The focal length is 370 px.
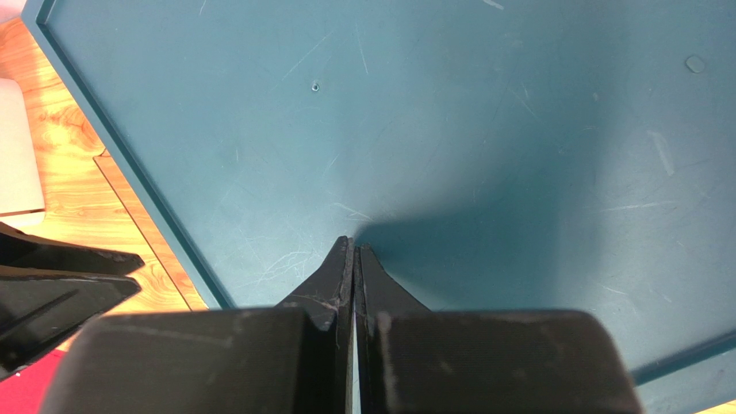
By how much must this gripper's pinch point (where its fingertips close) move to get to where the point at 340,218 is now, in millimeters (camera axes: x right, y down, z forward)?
(-9, -12, 14)

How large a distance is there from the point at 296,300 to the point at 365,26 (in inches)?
4.39

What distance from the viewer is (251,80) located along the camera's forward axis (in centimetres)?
17.1

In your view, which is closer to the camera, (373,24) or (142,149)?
(373,24)

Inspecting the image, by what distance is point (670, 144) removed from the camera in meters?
0.11

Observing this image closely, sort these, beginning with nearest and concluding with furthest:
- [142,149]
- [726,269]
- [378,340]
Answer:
[378,340]
[726,269]
[142,149]

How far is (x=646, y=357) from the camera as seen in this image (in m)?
0.12

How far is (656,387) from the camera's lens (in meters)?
0.12

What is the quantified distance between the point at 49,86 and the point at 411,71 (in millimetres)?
565

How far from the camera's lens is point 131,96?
0.20m

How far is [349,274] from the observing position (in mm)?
107

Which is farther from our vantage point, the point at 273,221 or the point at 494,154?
the point at 273,221

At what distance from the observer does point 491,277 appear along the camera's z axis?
0.465ft

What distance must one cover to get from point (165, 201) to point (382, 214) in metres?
0.12

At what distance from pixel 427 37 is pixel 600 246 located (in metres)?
0.10

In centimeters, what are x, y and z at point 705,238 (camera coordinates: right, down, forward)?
(10.5, 1.0, 11.2)

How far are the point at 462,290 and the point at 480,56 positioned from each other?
8.8 cm

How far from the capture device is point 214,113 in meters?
0.18

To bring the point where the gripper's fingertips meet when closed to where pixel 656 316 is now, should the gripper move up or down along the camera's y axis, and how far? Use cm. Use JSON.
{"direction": "down", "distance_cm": 1.9}

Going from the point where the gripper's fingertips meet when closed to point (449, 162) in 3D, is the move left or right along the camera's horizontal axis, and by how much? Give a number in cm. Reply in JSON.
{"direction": "right", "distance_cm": 3.4}

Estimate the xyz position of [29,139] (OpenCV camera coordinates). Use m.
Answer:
(-0.466, -0.093, 0.514)

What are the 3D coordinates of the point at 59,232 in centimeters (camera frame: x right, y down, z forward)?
(-42.4, 3.7, 51.2)

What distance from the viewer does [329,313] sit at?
0.08 meters

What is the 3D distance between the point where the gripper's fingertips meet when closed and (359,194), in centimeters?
2.4

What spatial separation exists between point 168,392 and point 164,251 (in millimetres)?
456

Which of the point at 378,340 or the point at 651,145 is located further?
the point at 651,145

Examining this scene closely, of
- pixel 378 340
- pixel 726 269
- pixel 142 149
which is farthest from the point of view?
pixel 142 149
